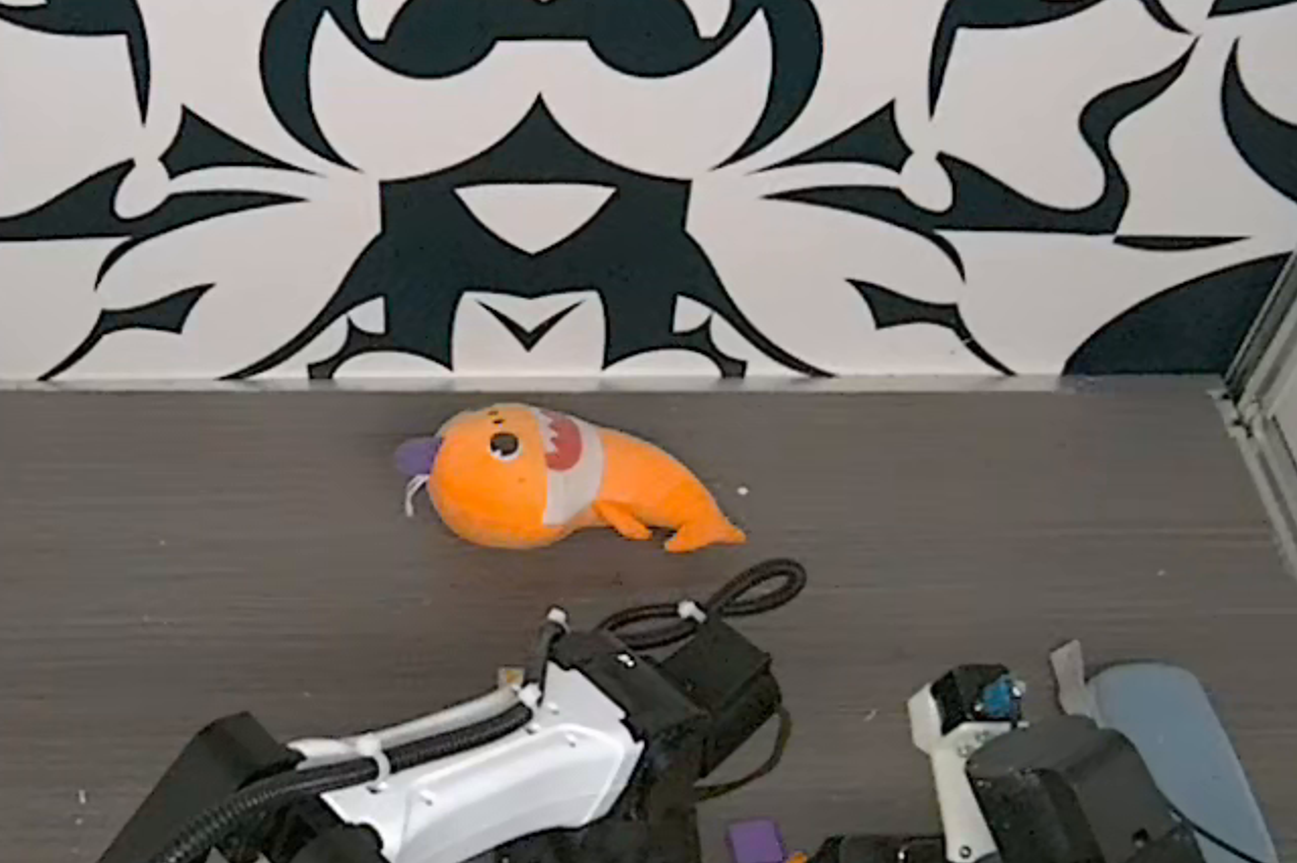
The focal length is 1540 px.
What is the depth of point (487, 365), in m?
1.268
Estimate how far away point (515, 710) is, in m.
0.649
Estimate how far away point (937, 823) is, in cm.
72.0
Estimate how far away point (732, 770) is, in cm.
81.8
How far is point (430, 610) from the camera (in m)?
1.105
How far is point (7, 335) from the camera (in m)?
1.241
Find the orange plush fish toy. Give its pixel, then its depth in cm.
(493, 477), 106.6 cm
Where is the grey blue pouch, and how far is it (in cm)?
(1168, 720), 101.4 cm
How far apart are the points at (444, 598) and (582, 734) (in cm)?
43.8
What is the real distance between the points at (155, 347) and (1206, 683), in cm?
82.3
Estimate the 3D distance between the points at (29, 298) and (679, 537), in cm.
54.8
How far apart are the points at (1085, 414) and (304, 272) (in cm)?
64.6
